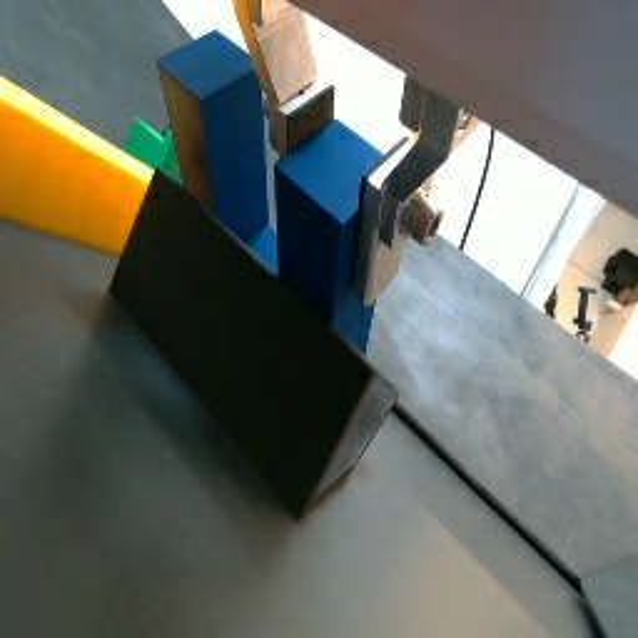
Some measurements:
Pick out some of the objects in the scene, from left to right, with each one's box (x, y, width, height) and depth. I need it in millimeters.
- yellow block: [0, 75, 152, 179]; 177 mm
- black rectangular block: [112, 172, 284, 344]; 140 mm
- green block: [125, 117, 57, 67]; 384 mm

